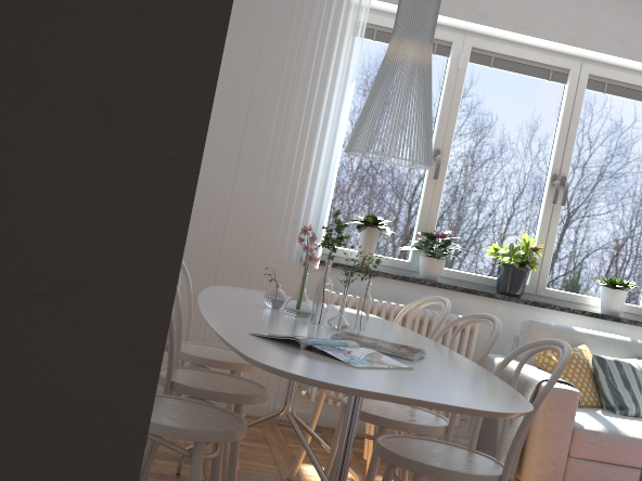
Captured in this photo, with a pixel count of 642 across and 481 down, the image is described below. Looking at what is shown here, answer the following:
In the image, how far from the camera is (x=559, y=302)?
596 centimetres

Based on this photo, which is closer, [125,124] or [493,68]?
[125,124]

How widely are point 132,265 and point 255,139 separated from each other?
4689mm

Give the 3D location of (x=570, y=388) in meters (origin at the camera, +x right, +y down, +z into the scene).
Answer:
(1.18, 0.70, 4.57)

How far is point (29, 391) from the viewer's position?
667 millimetres

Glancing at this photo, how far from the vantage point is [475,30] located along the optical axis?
5738mm

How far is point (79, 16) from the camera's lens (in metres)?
0.66

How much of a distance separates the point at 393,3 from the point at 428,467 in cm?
341

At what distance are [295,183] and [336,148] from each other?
30 cm

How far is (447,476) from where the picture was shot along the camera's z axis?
2.71 m

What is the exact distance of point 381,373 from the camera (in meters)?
2.52

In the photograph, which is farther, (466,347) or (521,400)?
(466,347)

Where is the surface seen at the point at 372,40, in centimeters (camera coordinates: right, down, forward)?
(31, -119, 572)

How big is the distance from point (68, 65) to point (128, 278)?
0.15 meters

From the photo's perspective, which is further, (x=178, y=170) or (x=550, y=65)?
(x=550, y=65)

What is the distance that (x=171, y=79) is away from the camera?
673 mm

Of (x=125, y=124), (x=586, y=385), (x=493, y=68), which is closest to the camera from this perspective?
(x=125, y=124)

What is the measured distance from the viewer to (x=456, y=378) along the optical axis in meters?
2.72

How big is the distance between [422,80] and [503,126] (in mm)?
2951

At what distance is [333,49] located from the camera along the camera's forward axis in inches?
212

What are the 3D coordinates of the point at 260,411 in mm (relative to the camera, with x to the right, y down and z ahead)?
(-339, 961, 5413)

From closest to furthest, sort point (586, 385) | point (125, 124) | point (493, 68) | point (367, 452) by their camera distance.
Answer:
1. point (125, 124)
2. point (367, 452)
3. point (586, 385)
4. point (493, 68)

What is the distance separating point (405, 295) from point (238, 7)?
6.18ft
